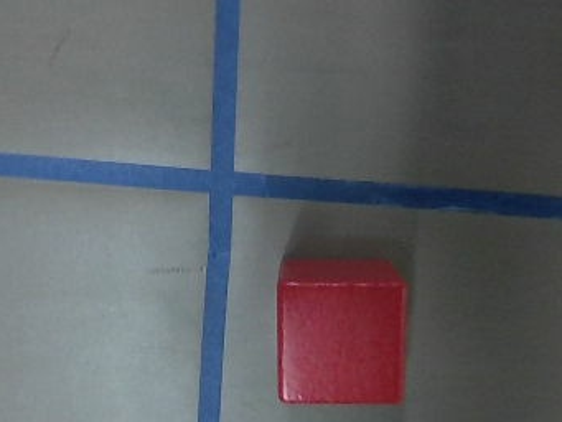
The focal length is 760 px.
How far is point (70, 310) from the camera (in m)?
0.28
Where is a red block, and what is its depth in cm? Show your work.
Pixel: (340, 307)
Endpoints: (277, 331), (404, 331)
Apparent span = 404 - 277 = 127 px
Physical span ≈ 4.3 cm
Distance from the camera = focal length · physical span / apparent span = 760 · 4.3 / 127 = 25.7 cm
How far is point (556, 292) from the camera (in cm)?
28.1
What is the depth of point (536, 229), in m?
0.28
